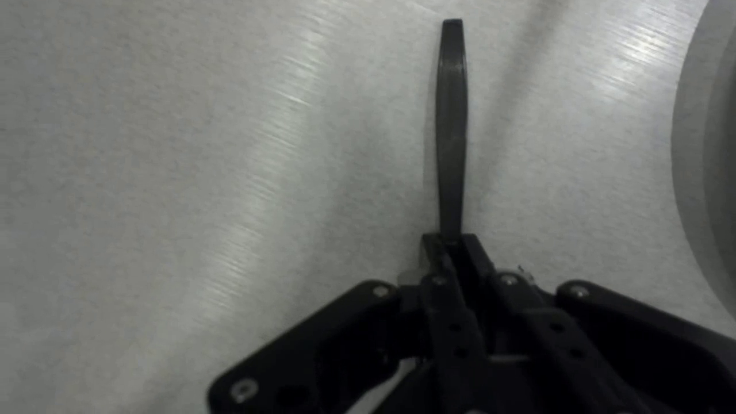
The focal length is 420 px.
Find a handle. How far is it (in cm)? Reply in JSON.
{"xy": [452, 127], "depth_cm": 16.6}
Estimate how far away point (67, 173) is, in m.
0.184
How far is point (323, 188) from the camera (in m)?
0.176
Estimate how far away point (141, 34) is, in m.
0.175
